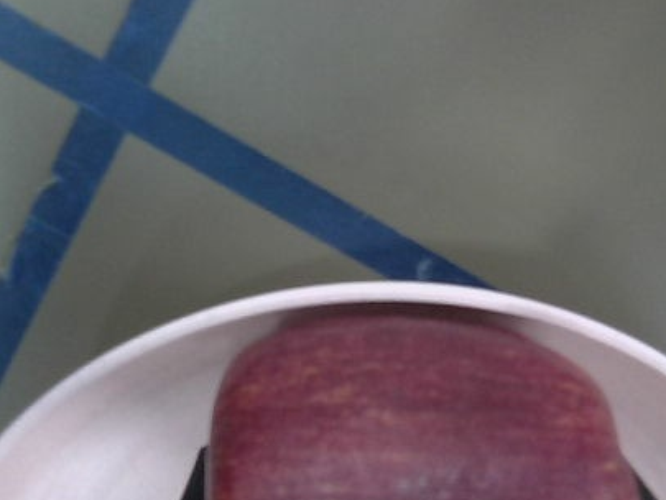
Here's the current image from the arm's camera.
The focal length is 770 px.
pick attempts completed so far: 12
how far away is the apple seen at 423,484 from the camera in this shot
Measure in centimeters. Answer: 11
is the camera less than 8 cm away from point 56,486
(Y/N) Answer: N
Can you see whether point 283,84 or point 295,375 is farther from the camera? Answer: point 283,84
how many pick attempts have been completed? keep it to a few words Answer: 12 pick attempts
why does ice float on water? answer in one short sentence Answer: ice floats because it's less dense than liquid water.
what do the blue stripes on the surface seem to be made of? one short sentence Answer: they look like strips of blue tape.
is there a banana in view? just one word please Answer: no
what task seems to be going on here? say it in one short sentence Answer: the robot seems to be picking up an apple from a bowl or putting it into one.
